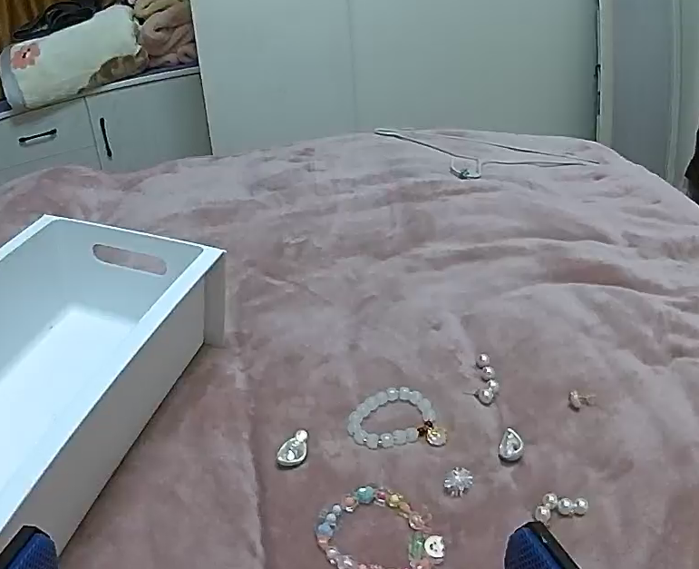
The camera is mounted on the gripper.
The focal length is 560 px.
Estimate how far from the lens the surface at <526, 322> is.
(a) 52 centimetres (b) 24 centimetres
a
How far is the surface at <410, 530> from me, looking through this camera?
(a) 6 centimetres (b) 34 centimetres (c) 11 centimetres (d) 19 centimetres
b
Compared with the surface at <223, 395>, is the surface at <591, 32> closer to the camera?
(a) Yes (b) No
b
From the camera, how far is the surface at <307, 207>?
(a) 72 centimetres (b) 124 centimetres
a
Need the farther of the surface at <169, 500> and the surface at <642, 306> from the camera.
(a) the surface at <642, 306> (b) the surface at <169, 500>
a
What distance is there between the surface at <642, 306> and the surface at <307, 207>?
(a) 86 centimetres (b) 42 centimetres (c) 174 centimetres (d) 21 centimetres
b
